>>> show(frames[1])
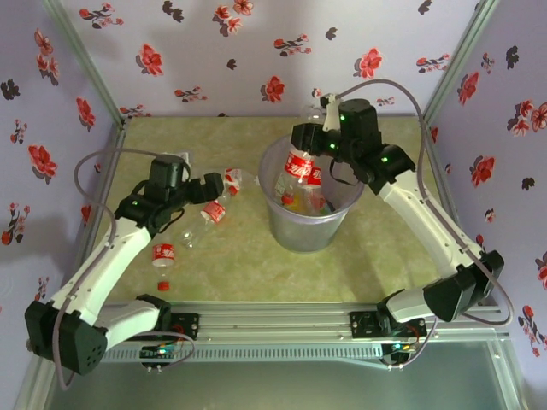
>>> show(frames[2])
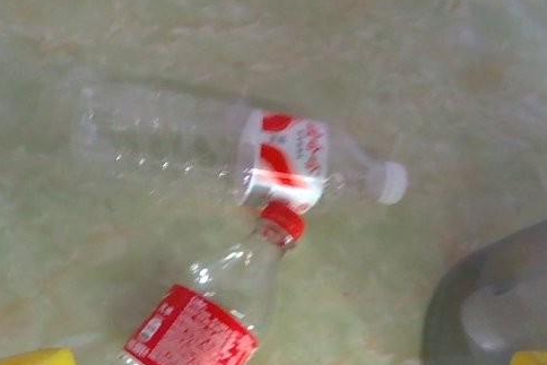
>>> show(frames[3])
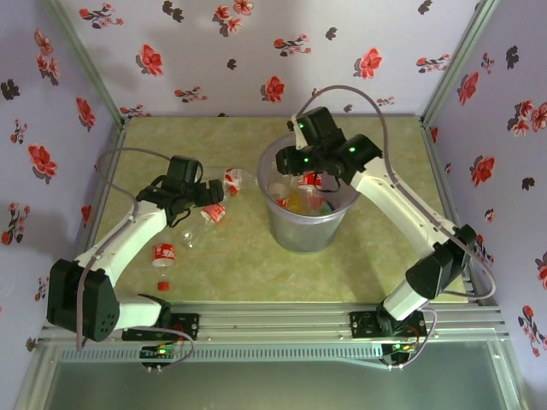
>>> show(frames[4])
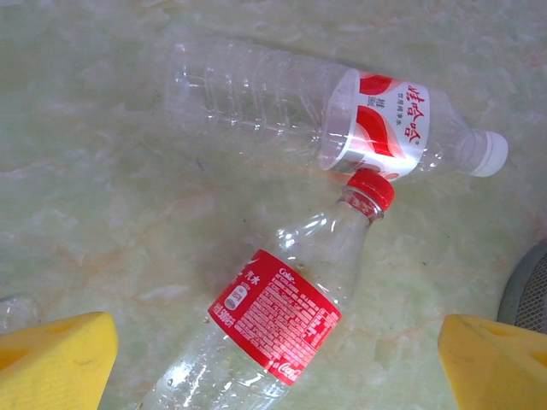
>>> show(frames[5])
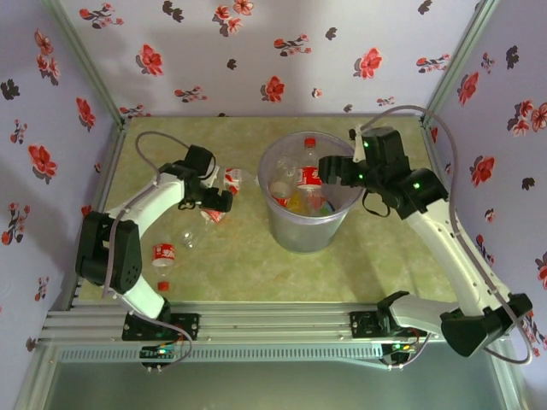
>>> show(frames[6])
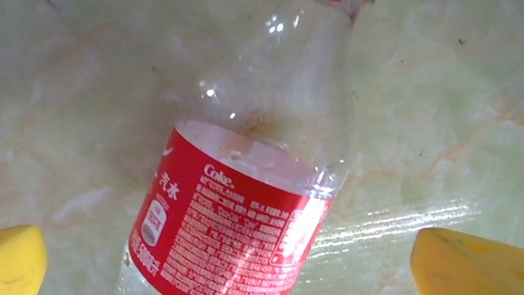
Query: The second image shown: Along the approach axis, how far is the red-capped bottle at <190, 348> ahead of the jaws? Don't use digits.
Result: Nine centimetres
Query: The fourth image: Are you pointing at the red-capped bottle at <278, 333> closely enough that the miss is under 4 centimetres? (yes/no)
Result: No
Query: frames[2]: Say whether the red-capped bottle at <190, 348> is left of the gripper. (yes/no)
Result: Yes
